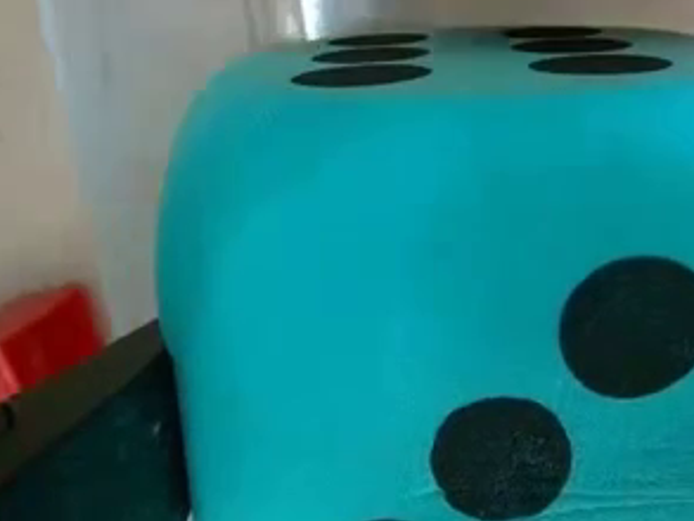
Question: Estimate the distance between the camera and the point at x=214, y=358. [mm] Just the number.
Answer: 81

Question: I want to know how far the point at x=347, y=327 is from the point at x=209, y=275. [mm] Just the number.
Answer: 14

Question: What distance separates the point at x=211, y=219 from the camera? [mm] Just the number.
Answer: 77

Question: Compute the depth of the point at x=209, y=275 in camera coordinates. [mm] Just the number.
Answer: 77

